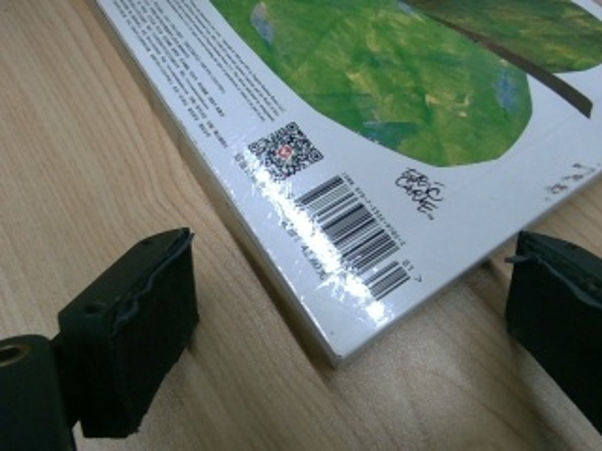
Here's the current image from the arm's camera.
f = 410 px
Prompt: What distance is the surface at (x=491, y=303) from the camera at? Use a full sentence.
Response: From the viewpoint of this photo, the surface at (x=491, y=303) is 10.1cm away.

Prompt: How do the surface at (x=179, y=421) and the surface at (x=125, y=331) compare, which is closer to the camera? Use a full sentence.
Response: In the depth comparison of the surface at (x=179, y=421) and the surface at (x=125, y=331), the closer one is the surface at (x=125, y=331).

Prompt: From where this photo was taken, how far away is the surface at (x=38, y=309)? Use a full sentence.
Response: The surface at (x=38, y=309) lies at roughly 10.5cm from the camera.

